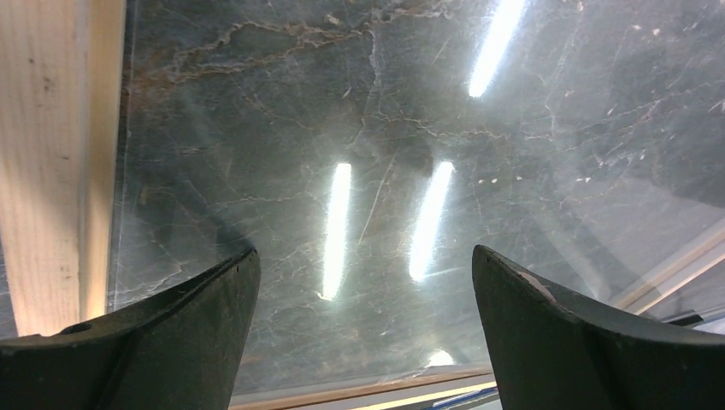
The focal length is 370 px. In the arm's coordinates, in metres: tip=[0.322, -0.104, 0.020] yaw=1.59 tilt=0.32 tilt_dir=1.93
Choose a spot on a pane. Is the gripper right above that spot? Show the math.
Pane: at (371, 134)
Where the gripper would land: (354, 229)
Offset right in the image ≈ 0.007 m
Offset up in the image ≈ 0.048 m
Image right, in the arm's axes = (cos(yaw), sin(yaw)) = (cos(1.59), sin(1.59)) = (-0.019, 1.000)
Image up, in the arm's axes = (-sin(yaw), cos(yaw)) = (-1.000, -0.019)
Move = offset right · image right + offset up · image up = 0.007 · (-0.019, 1.000) + 0.048 · (-1.000, -0.019) = (-0.048, 0.006) m
New position = tip + move = (0.322, -0.104) + (-0.048, 0.006) = (0.274, -0.098) m
Length of the move = √((-0.048)² + 0.006²) = 0.048 m
Lined up (within 0.02 m)? 0.048 ≥ 0.02, so no
